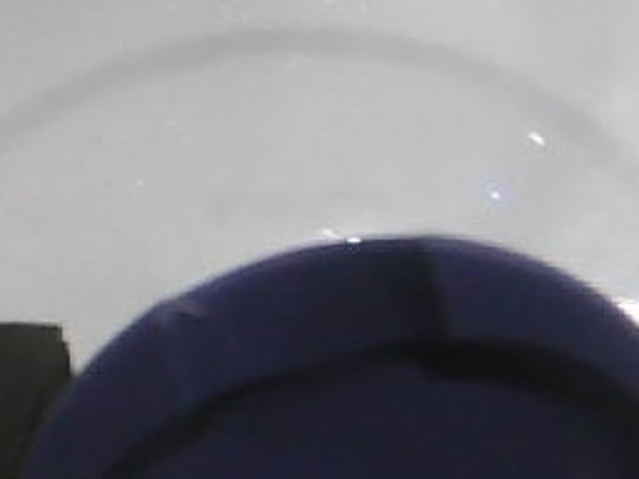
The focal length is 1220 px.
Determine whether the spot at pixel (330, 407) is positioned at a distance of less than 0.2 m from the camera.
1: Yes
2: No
1
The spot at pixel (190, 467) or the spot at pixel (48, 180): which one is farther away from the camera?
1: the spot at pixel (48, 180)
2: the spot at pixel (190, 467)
1
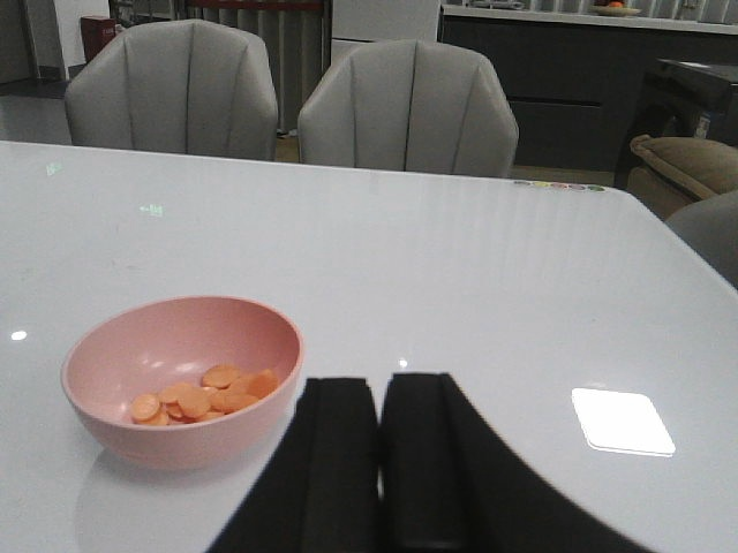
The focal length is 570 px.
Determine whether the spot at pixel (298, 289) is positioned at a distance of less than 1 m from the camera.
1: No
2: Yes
2
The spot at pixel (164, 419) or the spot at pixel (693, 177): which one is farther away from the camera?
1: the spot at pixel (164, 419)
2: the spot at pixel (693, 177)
2
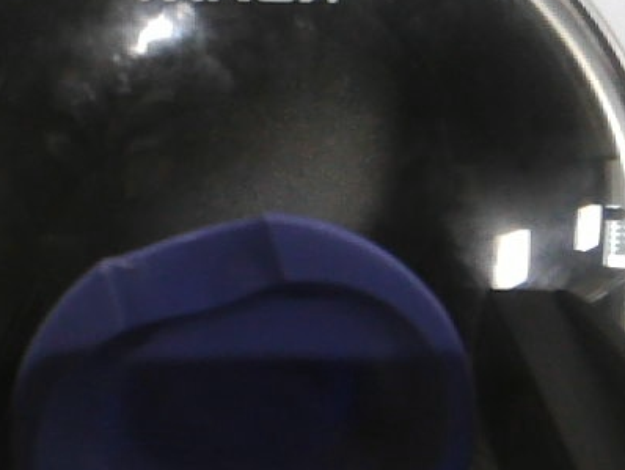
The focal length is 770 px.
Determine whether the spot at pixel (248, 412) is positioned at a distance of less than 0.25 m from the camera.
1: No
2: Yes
2
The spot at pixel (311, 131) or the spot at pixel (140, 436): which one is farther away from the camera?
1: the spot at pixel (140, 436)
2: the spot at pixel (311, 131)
2
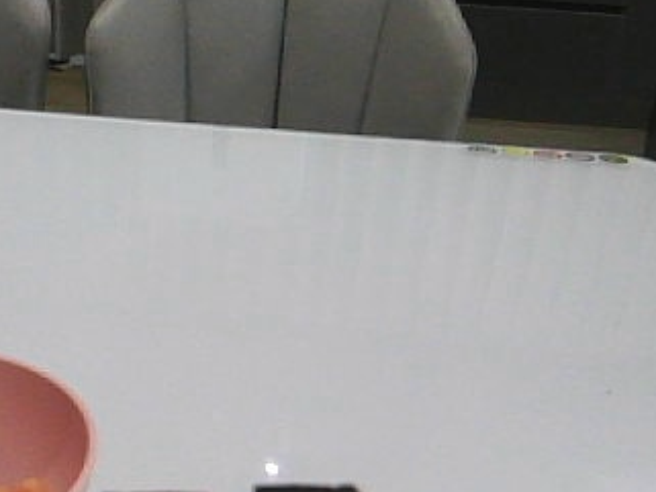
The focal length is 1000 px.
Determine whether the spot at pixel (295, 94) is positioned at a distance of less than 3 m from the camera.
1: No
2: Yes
2
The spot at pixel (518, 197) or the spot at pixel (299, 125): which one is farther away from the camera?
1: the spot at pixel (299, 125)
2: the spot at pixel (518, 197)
1
